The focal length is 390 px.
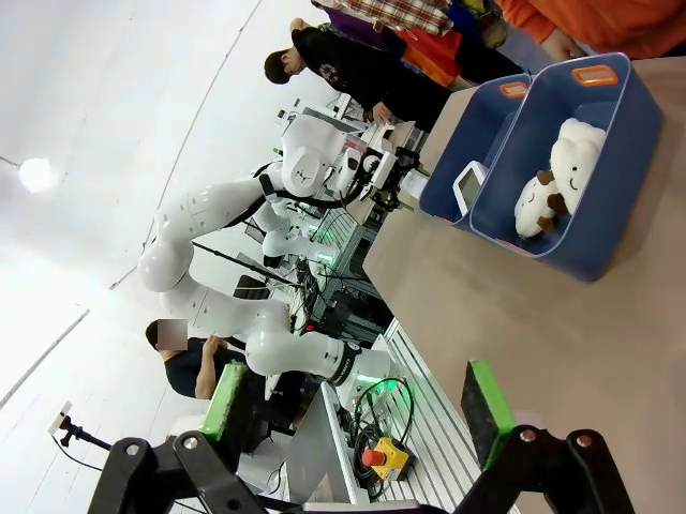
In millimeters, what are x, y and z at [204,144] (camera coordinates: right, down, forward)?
(-1278, -1095, 3255)

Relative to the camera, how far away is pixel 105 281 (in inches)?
135.44

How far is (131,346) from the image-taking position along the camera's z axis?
3.168 m

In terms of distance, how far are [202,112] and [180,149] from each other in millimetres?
386

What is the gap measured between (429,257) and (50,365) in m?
2.975

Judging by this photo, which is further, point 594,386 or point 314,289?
point 314,289

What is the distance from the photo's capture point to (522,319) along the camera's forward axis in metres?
0.481

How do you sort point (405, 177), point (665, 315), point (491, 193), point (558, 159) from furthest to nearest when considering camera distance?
point (405, 177) > point (491, 193) > point (558, 159) > point (665, 315)

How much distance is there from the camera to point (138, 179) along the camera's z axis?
322.3cm

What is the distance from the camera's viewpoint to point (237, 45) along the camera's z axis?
2.993 m

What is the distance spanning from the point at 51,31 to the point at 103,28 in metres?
0.609

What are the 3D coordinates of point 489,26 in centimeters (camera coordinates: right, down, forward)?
(139.8, -230.3, 306.9)

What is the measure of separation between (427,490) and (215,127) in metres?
3.336

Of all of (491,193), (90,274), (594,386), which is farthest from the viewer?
(90,274)

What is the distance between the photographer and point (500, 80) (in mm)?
603

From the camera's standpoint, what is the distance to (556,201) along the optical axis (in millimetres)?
447

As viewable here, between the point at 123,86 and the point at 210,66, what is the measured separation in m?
0.843

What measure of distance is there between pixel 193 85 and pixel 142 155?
80.5 centimetres

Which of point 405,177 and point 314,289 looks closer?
point 405,177

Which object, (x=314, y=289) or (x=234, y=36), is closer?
(x=314, y=289)

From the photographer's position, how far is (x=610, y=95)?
41.5 cm

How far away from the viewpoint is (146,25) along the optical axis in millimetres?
2716

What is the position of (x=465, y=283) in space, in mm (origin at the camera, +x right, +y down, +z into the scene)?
(208, 33, 644)
